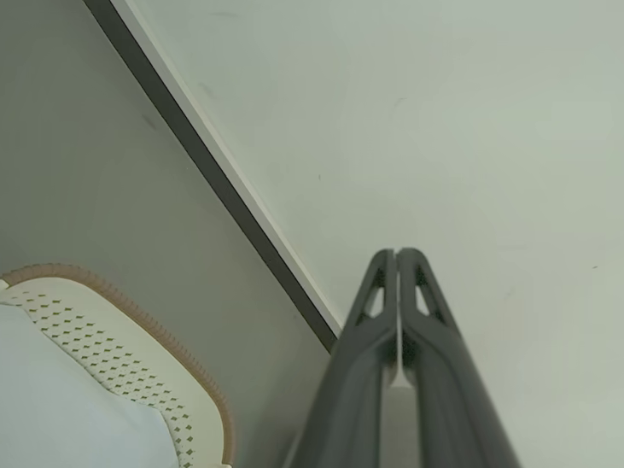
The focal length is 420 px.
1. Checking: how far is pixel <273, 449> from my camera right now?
Estimated at 75.8 cm.
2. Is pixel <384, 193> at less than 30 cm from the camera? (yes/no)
no
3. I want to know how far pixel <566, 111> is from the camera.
Approximately 55.4 cm.
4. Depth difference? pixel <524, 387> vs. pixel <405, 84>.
Roughly 29.9 cm.
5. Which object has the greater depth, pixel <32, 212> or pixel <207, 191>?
The more distant is pixel <207, 191>.
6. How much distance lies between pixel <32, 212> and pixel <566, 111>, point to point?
70.9 cm
